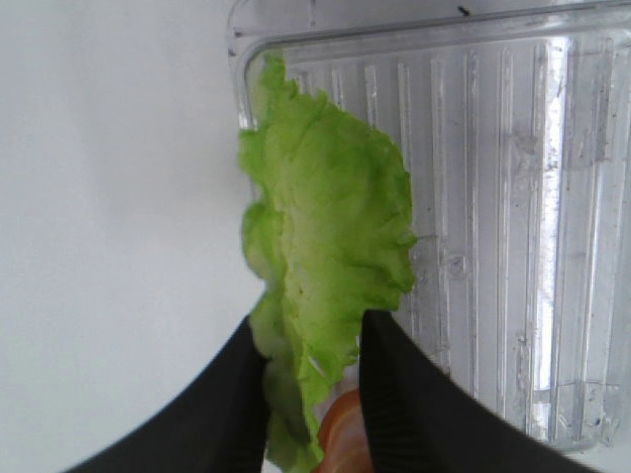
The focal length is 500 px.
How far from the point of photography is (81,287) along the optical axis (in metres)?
0.188

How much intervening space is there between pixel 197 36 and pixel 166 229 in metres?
0.068

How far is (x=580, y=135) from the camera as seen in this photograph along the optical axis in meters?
0.176

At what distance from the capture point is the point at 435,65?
167 mm

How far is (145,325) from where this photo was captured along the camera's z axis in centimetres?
19.4

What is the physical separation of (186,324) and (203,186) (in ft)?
0.183

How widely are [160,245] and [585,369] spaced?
17.7 centimetres

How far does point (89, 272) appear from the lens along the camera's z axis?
7.32 inches

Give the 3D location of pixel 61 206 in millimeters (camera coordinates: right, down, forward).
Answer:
(-90, -11, 177)

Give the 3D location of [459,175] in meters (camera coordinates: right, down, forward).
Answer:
(0.052, -0.022, 0.180)

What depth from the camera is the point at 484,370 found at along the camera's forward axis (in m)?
0.207

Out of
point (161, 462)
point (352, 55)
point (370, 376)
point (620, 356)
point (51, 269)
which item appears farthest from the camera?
point (620, 356)

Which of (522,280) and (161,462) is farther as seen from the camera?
(522,280)

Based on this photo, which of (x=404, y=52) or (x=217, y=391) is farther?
(x=404, y=52)

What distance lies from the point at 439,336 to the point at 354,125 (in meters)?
0.092

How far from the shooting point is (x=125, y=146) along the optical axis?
0.561 ft

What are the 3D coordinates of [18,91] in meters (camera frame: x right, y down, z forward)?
(-0.098, -0.048, 0.164)

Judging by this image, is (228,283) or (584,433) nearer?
(228,283)

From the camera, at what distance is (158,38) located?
160 millimetres

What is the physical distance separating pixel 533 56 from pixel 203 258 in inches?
5.32

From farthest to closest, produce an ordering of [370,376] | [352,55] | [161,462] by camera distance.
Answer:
[352,55] → [370,376] → [161,462]

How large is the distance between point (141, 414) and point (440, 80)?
0.173m

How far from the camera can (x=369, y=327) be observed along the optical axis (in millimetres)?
108
